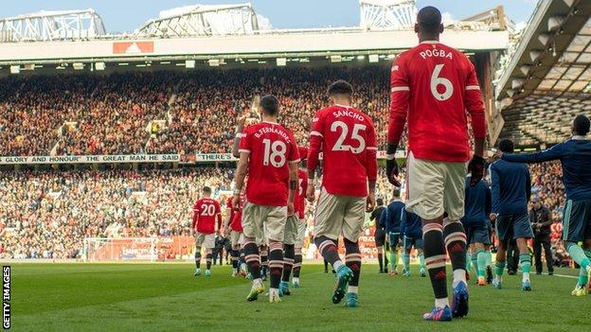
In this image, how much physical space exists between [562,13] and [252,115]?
97.7 ft

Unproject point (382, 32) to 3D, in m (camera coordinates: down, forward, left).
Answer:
(-8.36, 49.44, -5.42)

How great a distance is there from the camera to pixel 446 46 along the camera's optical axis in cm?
632

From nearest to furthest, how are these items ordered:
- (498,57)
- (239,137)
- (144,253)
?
(239,137), (144,253), (498,57)

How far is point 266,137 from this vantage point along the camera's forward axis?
913 centimetres

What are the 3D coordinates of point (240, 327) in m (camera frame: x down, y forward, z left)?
(1.17, 5.73, 0.40)

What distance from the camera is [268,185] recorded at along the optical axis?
9188 millimetres

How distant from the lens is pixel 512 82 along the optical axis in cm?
3017

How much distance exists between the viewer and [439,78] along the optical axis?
6363 mm

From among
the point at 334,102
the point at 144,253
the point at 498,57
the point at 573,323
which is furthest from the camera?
the point at 498,57

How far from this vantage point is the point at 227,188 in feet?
146

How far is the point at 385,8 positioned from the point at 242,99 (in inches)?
449

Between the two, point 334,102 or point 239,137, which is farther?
point 239,137

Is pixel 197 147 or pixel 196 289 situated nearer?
pixel 196 289

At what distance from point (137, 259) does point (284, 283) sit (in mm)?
28072

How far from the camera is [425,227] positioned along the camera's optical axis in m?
6.18

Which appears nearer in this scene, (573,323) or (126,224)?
(573,323)

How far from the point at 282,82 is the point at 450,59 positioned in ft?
153

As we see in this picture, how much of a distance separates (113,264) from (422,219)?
26.6m

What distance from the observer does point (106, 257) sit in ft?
124

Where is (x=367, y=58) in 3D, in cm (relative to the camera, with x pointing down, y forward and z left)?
(-690, 5047, -463)

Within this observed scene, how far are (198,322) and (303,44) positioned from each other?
44.7 metres

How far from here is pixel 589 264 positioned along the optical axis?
30.9 feet
